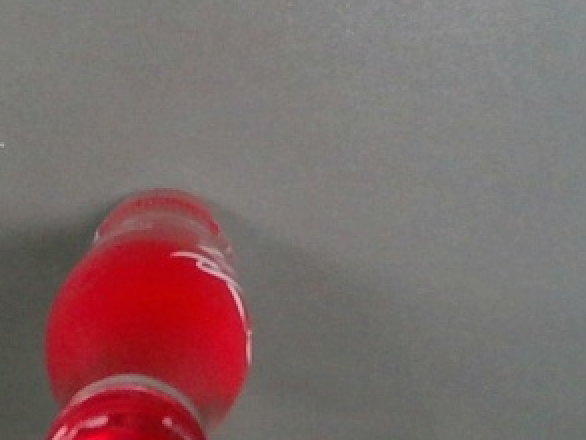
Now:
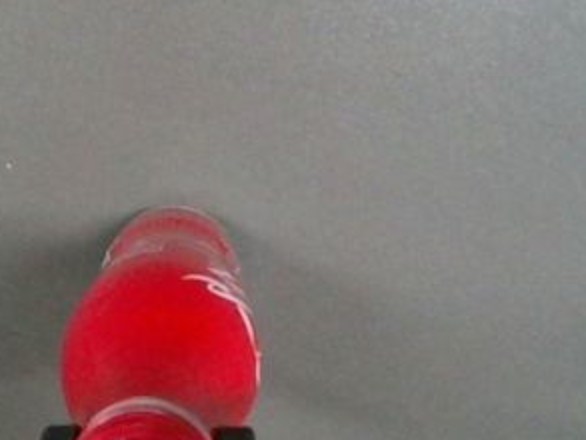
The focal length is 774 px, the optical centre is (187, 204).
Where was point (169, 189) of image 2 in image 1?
[169, 168]
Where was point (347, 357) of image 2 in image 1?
[355, 343]
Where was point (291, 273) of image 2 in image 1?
[297, 255]
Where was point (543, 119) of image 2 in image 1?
[559, 94]
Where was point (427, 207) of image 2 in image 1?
[438, 186]
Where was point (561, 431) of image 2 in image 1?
[578, 420]
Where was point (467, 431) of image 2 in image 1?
[480, 420]
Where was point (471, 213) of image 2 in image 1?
[484, 192]
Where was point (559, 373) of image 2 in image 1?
[576, 359]
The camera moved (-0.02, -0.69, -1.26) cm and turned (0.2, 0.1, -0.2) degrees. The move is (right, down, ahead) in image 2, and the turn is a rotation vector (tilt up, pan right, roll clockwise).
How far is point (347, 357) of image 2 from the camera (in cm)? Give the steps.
In image 1: (355, 343)
Lens distortion: small
Corrected for the turn = (355, 343) rotated by (-0.2, -0.1, 0.2) degrees = (353, 346)
Shift in y = 346 - 357 = -11 px
Pixels from centre = 346 - 204 = 142 px
Depth = (focal length * move down - pixels from centre * move ahead) / shift = (774 * (-0.69) - 142 * (-1.26)) / (-11) = (-534.06 - (-178.92)) / (-11) = -355.14 / (-11) = 32.3 cm
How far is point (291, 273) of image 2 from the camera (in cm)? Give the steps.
In image 1: (297, 255)
Lens distortion: small
Corrected for the turn = (297, 255) rotated by (-0.2, -0.1, 0.2) degrees = (295, 258)
Shift in y = 258 - 273 = -15 px
Pixels from centre = 258 - 204 = 54 px
Depth = (focal length * move down - pixels from centre * move ahead) / shift = (774 * (-0.69) - 54 * (-1.26)) / (-15) = (-534.06 - (-68.04)) / (-15) = -466.02 / (-15) = 31.1 cm
